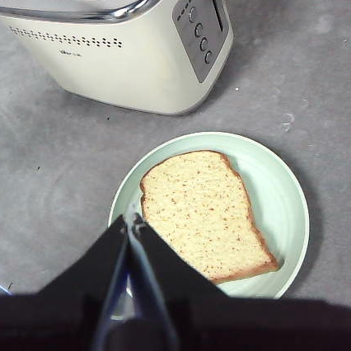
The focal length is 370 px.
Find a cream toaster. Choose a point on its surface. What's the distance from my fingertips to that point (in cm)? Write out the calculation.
Where the fingertips would meet: pixel (133, 241), depth ≈ 12.3 cm
Cream toaster: pixel (123, 47), depth ≈ 36.4 cm
Forward = object depth − fingertip depth = 36.4 − 12.3 = 24.1 cm
Right of the fingertips ≈ -0.7 cm
Down from the fingertips ≈ -13.2 cm
Straight-line distance = √(forward² + right² + down²) = √(24.1² + (-0.7)² + (-13.2)²) = 27.5 cm
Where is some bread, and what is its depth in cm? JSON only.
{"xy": [205, 212], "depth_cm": 38.0}
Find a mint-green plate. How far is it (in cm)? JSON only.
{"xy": [284, 194], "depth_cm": 36.8}
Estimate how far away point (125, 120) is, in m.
0.506
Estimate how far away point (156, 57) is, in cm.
37.0
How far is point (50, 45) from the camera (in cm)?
43.2
